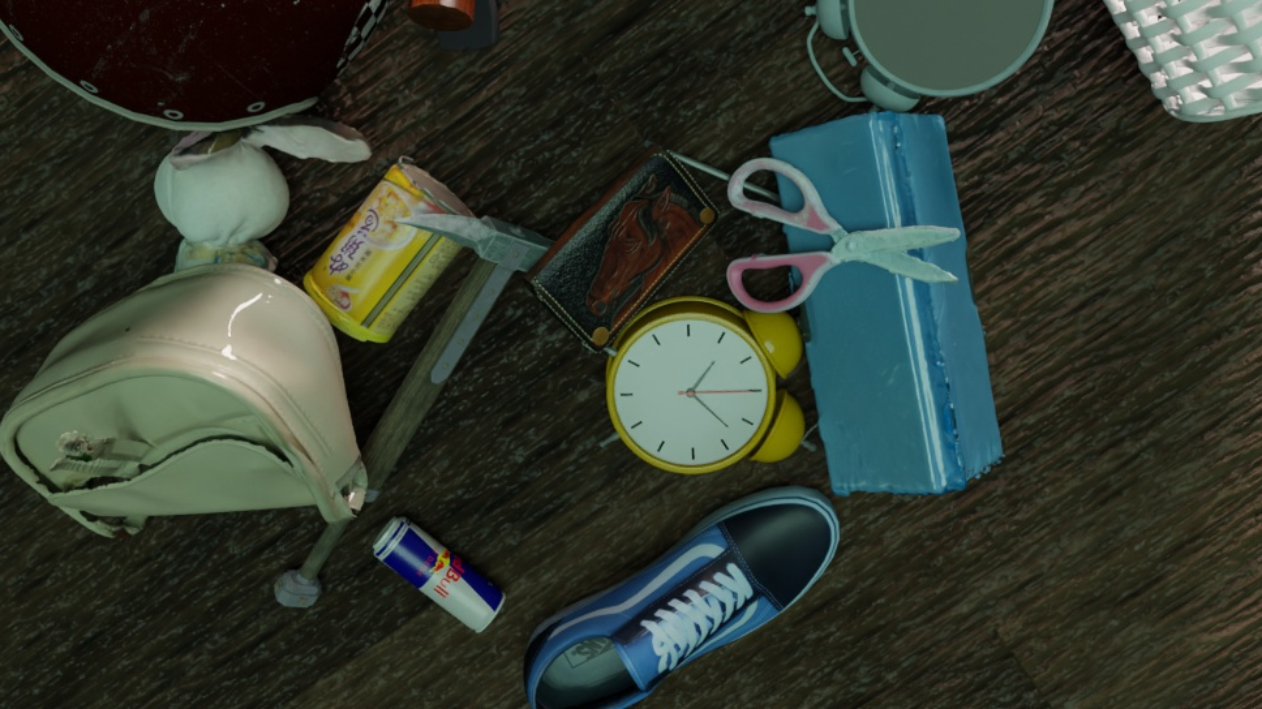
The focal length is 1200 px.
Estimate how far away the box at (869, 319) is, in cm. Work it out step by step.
Edges: (855, 116), (923, 494)
Physical span across the view ~ 24.4 cm
Apparent span = sqrt((923 - 855)**2 + (494 - 116)**2) = 384 px
Distance = focal length * physical span / apparent span = 1200 * 24.4 / 384 = 76.2 cm
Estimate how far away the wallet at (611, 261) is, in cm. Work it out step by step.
Edges: (687, 169), (559, 318)
Physical span across the view ~ 12.5 cm
Apparent span = sqrt((687 - 559)**2 + (318 - 169)**2) = 196 px
Distance = focal length * physical span / apparent span = 1200 * 12.5 / 196 = 76.5 cm
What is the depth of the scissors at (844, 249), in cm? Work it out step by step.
Edges: (725, 274), (957, 277)
Physical span across the view ~ 13.8 cm
Apparent span = sqrt((957 - 725)**2 + (277 - 274)**2) = 232 px
Distance = focal length * physical span / apparent span = 1200 * 13.8 / 232 = 71.4 cm
